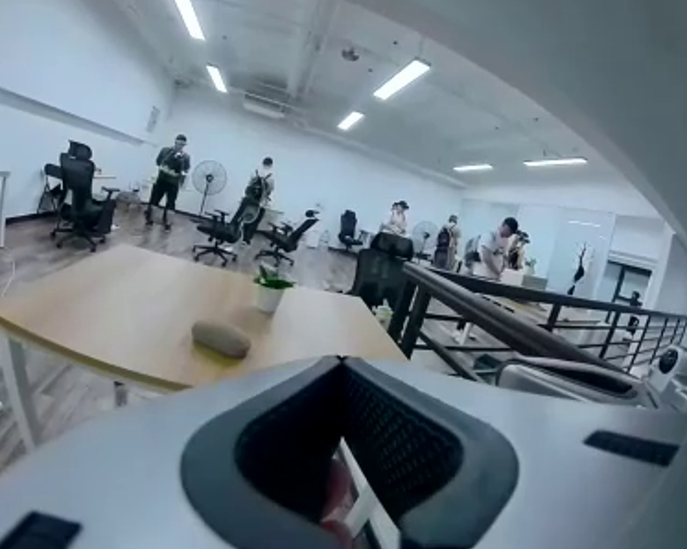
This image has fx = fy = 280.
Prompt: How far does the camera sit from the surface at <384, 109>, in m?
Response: About 5.28 meters

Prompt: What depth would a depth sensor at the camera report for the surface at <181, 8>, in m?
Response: About 1.80 meters

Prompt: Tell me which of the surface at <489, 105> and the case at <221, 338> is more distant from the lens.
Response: The surface at <489, 105>

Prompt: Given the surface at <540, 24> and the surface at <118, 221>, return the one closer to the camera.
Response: The surface at <540, 24>

